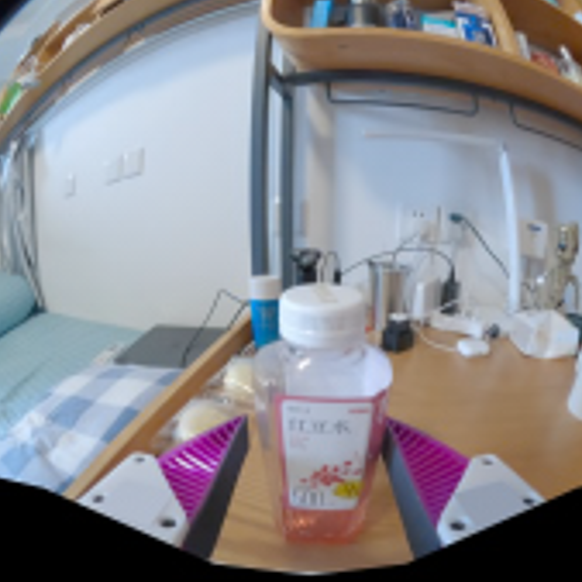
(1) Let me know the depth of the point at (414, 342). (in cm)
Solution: approximately 48.5 centimeters
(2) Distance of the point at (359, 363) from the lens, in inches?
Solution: approximately 5.0 inches
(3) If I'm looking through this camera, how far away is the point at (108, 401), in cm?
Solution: approximately 35.9 centimeters
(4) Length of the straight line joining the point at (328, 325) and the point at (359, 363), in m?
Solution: approximately 0.027 meters
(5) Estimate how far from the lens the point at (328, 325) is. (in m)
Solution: approximately 0.116 meters
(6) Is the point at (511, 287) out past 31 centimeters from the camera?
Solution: yes
